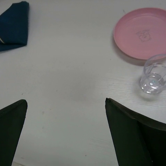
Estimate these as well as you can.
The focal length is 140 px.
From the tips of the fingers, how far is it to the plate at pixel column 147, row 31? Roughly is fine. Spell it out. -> forty-three centimetres
